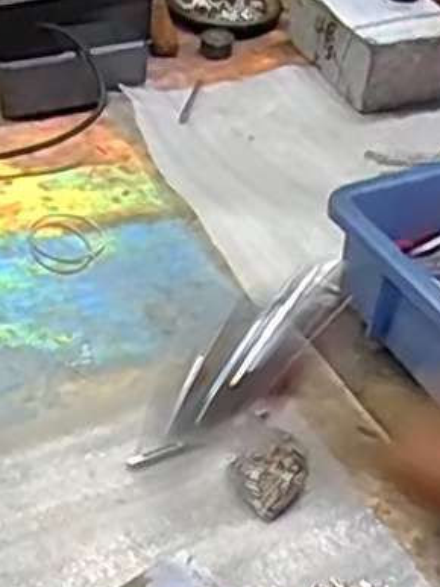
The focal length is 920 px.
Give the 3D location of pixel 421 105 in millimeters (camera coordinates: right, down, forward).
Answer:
(171, -160, 812)

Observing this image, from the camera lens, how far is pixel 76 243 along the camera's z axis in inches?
25.09

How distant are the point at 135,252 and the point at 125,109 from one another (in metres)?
0.165

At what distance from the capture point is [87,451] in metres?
0.497

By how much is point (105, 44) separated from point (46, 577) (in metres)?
0.465

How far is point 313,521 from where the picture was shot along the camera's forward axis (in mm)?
483

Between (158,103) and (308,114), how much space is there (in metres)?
0.126

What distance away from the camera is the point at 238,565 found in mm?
458

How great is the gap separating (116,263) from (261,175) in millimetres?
145

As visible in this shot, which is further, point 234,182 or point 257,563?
point 234,182

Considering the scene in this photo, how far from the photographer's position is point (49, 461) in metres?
0.487

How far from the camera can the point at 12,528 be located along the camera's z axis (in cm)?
44.9

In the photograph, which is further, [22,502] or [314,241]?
[314,241]

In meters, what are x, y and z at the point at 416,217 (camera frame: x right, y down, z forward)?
(0.129, -0.049, 0.622)

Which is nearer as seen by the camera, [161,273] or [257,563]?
[257,563]

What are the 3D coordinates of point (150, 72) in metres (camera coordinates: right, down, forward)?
(-0.060, -0.191, 0.809)

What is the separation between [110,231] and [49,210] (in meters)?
0.049

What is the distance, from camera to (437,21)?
31.00 inches

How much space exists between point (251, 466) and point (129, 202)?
0.849ft

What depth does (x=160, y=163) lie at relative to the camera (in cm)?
70.6

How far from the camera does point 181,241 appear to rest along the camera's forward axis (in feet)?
2.122

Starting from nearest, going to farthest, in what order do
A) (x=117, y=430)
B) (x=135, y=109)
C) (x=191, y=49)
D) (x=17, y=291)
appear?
(x=117, y=430) < (x=17, y=291) < (x=135, y=109) < (x=191, y=49)

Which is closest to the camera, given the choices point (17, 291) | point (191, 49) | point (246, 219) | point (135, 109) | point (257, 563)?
point (257, 563)
